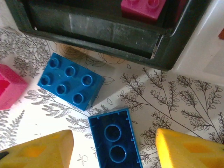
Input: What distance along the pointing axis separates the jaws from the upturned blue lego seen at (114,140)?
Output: 0.5 cm
